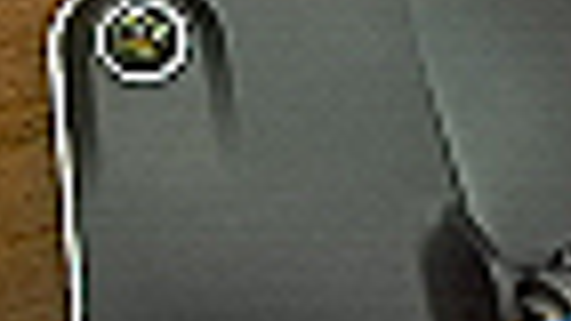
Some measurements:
viewer distance to the surface at <221, 228>: 43.0 centimeters
3D dist the surface at <494, 132> to the surface at <76, 252>: 27.4 centimeters
depth at the surface at <341, 196>: 43.7 centimeters
lens-to-surface at <406, 100> distance: 45.6 centimeters
the surface at <550, 180> camera range: 47.8 centimeters
sensor-to-surface at <494, 132> distance: 48.8 centimeters
